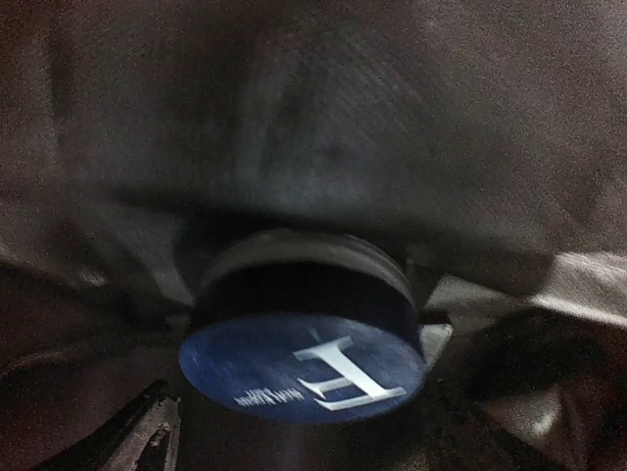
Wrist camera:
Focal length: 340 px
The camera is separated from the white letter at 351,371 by 7.3 cm.
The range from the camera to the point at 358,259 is 7.5 cm.
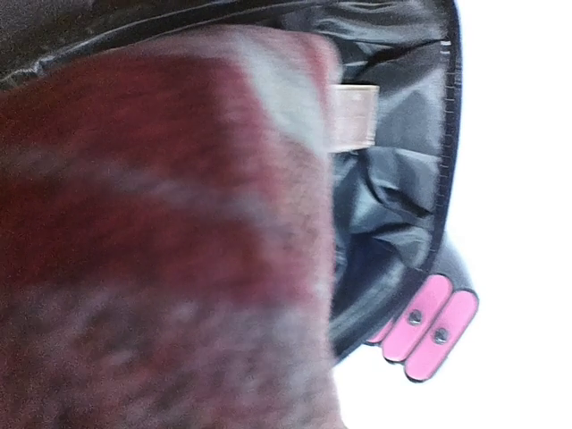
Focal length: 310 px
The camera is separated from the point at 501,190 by 38.8 cm.
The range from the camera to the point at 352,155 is 33.6 cm.
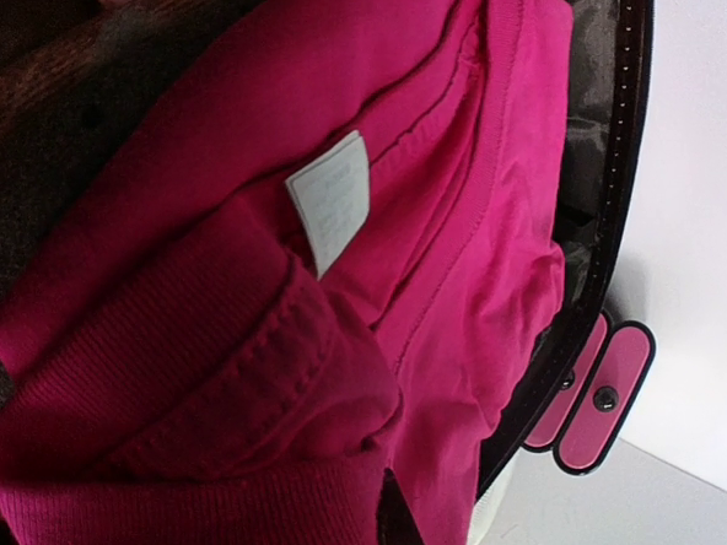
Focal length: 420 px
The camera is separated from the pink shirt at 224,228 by 6.8 cm.
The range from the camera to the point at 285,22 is 6.9 cm.
